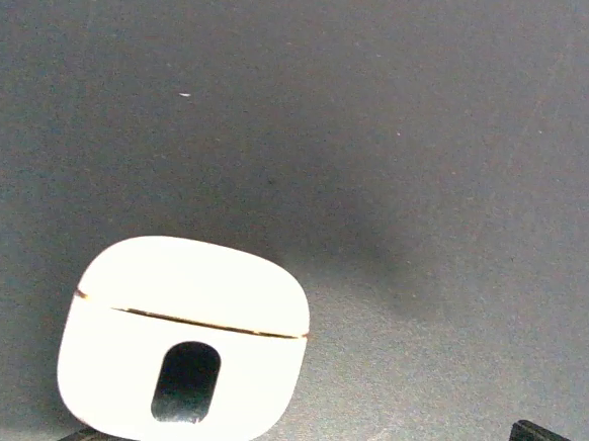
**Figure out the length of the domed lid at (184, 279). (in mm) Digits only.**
49

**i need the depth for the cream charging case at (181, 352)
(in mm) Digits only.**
91

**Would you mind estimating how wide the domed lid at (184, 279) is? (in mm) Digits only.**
17

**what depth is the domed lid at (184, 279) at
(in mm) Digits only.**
93

